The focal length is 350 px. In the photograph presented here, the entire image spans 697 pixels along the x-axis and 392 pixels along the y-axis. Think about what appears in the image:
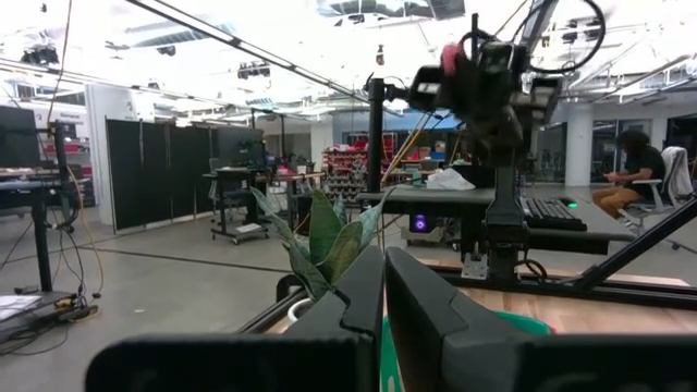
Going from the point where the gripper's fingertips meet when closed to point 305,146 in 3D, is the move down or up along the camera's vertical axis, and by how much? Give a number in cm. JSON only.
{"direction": "up", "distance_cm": 79.7}

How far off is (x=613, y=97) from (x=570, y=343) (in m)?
5.94

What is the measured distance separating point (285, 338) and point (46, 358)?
2527 millimetres

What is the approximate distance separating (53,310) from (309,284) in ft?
8.41

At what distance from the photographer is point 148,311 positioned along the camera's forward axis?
232.0 centimetres

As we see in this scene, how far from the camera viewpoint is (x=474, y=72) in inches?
15.13

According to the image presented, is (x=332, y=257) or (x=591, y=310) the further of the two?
(x=591, y=310)

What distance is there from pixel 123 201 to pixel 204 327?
9.357 ft

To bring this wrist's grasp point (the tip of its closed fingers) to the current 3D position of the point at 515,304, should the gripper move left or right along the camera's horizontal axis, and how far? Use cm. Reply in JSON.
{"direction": "right", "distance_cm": 29.1}

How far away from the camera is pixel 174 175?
15.111 feet

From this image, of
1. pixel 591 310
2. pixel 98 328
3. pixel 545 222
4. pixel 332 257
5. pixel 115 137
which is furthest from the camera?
pixel 115 137

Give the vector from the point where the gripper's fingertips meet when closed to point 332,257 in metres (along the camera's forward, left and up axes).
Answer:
(0.314, 0.033, -0.051)

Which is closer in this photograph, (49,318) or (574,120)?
(49,318)

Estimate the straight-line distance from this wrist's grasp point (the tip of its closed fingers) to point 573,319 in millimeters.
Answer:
618

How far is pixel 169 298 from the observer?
2.50 m

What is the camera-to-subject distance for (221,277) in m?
2.90

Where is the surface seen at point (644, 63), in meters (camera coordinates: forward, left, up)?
(4.464, -3.744, 1.736)

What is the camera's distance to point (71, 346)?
6.344 feet

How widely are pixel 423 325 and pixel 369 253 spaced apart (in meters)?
0.04

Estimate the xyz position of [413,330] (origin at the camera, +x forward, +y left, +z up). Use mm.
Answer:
(73, -13, -27)

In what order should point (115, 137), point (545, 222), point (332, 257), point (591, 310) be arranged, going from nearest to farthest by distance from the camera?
1. point (332, 257)
2. point (591, 310)
3. point (545, 222)
4. point (115, 137)

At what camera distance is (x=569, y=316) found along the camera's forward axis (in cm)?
59.2

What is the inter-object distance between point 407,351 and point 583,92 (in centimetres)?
569.7

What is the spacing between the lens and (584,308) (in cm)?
61.6

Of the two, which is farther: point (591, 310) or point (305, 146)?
point (305, 146)

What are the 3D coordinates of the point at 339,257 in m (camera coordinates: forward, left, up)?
(0.421, 0.015, -0.069)

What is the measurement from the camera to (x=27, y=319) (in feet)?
6.83
